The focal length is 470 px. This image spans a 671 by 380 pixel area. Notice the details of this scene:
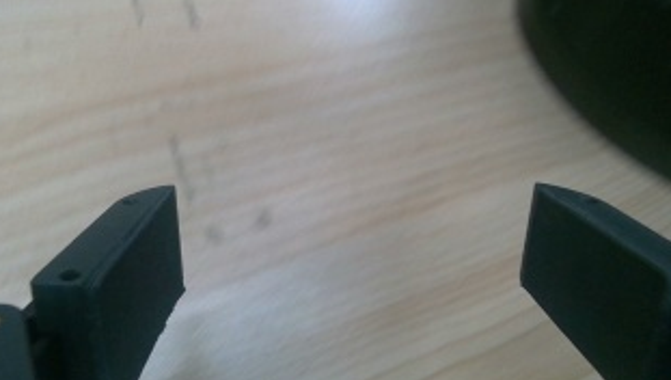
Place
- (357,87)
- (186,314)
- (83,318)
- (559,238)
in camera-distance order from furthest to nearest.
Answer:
1. (357,87)
2. (186,314)
3. (559,238)
4. (83,318)

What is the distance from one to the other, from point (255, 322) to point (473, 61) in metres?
0.15

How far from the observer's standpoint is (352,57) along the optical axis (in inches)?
7.91

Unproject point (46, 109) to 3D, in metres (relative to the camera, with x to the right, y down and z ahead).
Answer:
(-0.104, -0.029, 0.160)

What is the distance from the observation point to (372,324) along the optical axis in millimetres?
149

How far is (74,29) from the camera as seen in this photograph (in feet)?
0.59

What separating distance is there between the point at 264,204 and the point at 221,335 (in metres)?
0.05

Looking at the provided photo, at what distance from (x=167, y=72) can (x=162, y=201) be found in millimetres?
107

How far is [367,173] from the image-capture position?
17.5cm

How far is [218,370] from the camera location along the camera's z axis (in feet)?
0.44

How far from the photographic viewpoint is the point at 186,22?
19.4cm

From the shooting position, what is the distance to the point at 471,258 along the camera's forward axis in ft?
0.55

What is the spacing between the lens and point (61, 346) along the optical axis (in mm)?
63

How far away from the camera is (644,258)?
0.07 m

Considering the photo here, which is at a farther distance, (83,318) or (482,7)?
(482,7)

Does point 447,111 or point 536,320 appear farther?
point 447,111

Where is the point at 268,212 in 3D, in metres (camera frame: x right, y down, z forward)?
(-0.023, 0.008, 0.160)

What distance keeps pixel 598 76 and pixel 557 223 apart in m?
0.14

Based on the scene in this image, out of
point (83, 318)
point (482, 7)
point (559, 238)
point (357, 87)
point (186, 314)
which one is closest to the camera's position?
point (83, 318)

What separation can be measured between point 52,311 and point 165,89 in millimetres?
129

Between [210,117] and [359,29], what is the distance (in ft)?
0.27

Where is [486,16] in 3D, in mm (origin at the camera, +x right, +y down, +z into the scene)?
(73, -85, 232)

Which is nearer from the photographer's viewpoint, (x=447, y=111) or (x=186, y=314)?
(x=186, y=314)
